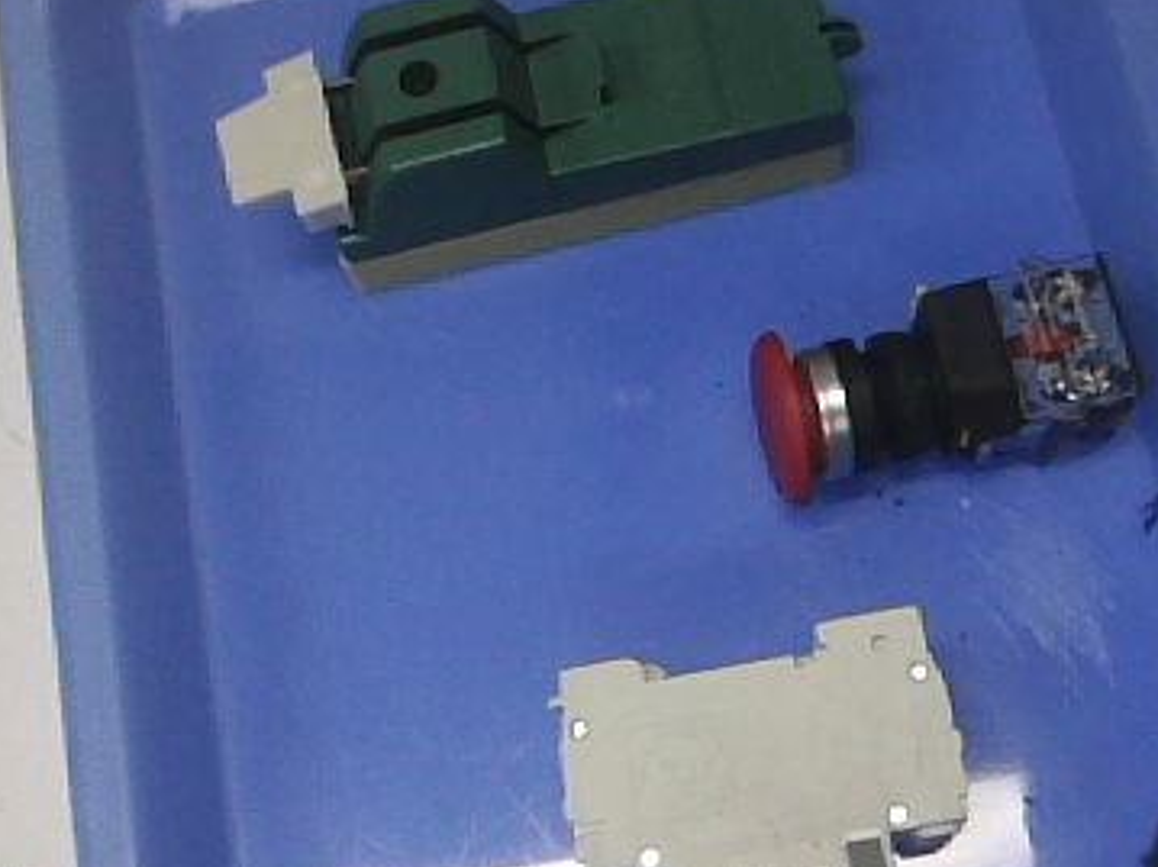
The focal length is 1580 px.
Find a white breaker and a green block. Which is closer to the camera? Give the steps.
White breaker: pixel (772, 800), depth ≈ 30.4 cm
Green block: pixel (562, 120), depth ≈ 35.0 cm
Compare the depths: 30.4 < 35.0
Answer: white breaker
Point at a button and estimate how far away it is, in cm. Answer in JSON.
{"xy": [943, 381], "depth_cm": 32.7}
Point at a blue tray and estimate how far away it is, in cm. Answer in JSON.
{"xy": [175, 713], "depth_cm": 34.8}
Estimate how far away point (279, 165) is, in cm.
34.9
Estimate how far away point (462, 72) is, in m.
0.340
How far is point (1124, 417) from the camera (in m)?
0.339
